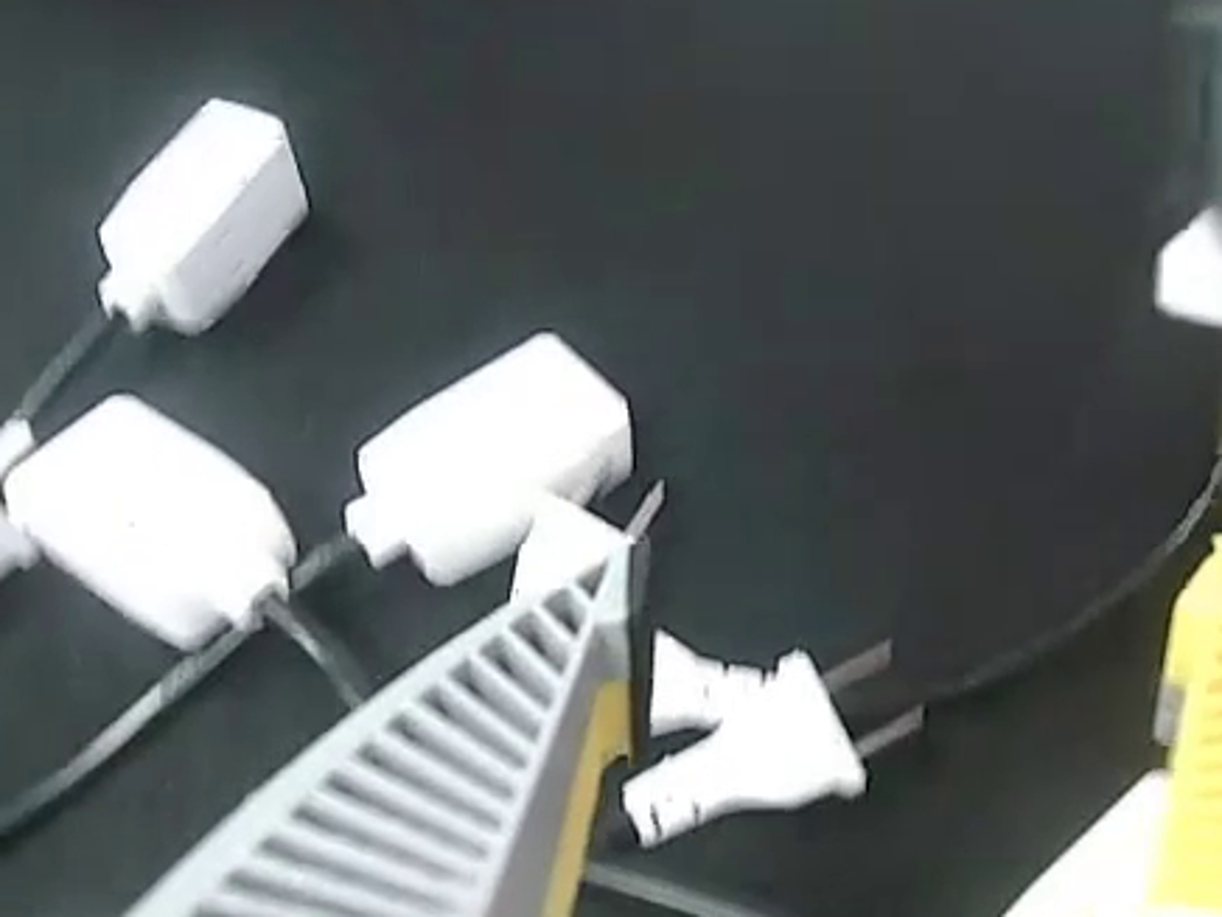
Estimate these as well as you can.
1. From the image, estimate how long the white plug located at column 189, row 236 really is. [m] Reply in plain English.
It's about 0.06 meters long.
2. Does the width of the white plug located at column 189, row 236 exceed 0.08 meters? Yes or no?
No
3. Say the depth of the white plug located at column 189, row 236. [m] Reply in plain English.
It's about 0.28 meters away.
